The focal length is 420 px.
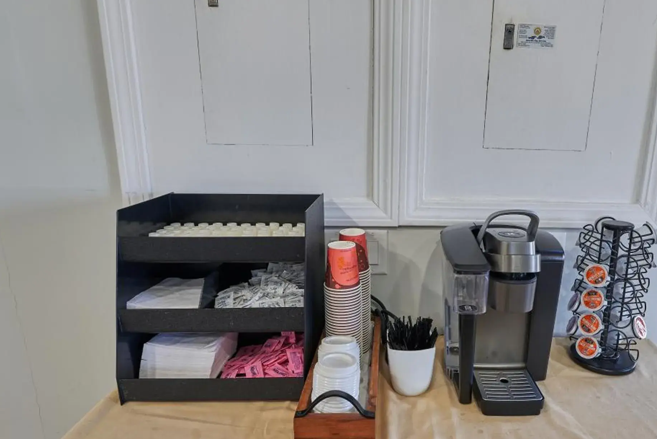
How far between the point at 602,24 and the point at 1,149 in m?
1.49

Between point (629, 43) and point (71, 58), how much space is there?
133cm

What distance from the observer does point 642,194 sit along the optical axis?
96 cm

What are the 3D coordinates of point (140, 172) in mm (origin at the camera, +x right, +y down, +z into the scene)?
(-442, -112, 1126)

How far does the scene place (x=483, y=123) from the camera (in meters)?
0.99

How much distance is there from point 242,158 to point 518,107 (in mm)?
696

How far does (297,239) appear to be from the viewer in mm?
795

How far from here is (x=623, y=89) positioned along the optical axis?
0.93 m

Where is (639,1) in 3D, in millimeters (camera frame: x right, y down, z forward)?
(736, -516, 882)

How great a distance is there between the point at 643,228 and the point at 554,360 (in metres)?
0.44

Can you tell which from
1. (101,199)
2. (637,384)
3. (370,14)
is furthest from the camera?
(101,199)

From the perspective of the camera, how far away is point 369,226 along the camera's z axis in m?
1.08

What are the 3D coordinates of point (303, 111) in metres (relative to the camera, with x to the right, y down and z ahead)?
(-0.05, -0.26, 1.05)

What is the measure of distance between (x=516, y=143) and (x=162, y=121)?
2.85 ft

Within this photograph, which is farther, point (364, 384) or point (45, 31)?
point (45, 31)

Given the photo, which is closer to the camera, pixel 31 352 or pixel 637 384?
pixel 637 384

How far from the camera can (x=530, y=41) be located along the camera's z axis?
93cm

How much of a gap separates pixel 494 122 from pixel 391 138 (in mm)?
261

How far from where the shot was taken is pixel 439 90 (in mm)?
987

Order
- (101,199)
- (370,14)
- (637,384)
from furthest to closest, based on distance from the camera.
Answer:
(101,199) → (370,14) → (637,384)

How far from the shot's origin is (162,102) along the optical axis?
1095 mm

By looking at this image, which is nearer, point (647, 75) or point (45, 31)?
point (647, 75)

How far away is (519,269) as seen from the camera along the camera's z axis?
28.7 inches
